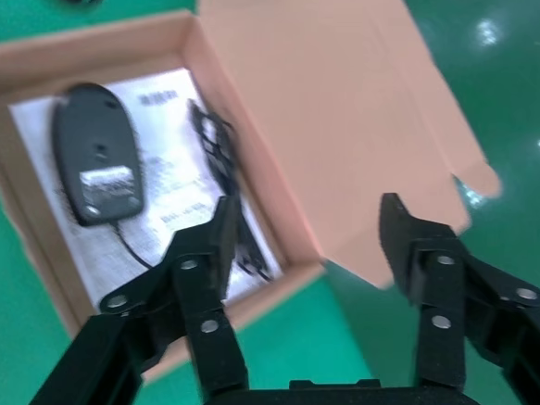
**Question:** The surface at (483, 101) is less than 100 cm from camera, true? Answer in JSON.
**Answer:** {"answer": true}

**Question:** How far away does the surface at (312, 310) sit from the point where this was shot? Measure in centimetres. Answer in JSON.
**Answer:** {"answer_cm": 37.8}

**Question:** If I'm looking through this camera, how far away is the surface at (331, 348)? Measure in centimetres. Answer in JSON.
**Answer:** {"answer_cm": 37.7}

